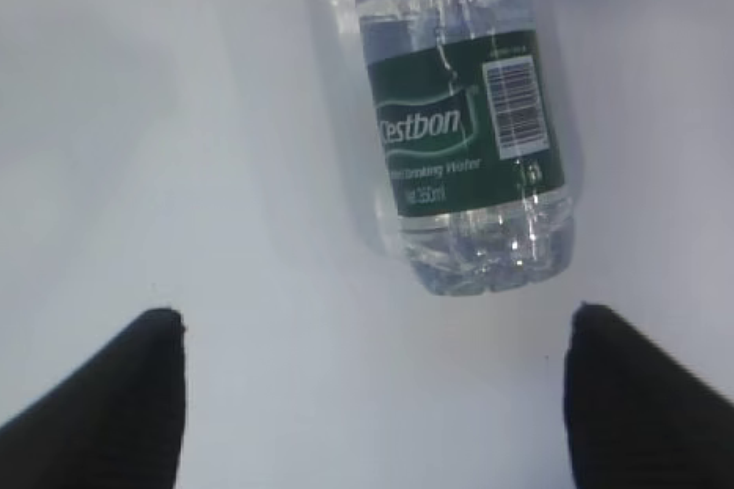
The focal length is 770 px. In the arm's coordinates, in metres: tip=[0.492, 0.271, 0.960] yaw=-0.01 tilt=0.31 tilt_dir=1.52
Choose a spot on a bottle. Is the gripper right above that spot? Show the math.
Bottle: pixel (483, 203)
Where the gripper would land: (361, 210)
Offset right in the image: about 0.040 m
Offset up in the image: about 0.009 m
Image right, in the arm's axes = (cos(yaw), sin(yaw)) = (cos(-0.01), sin(-0.01)) = (1.000, -0.010)
Image up, in the arm's axes = (-sin(yaw), cos(yaw)) = (0.010, 1.000)
Move = offset right * image right + offset up * image up = 0.040 * (1.000, -0.010) + 0.009 * (0.010, 1.000) = (0.040, 0.009) m
New position = tip + move = (0.492, 0.271) + (0.040, 0.009) = (0.532, 0.280) m
Distance to move = sqrt(0.040^2 + 0.009^2) = 0.041 m
Lined up (within 0.02 m)? 0.041 >= 0.02, so no
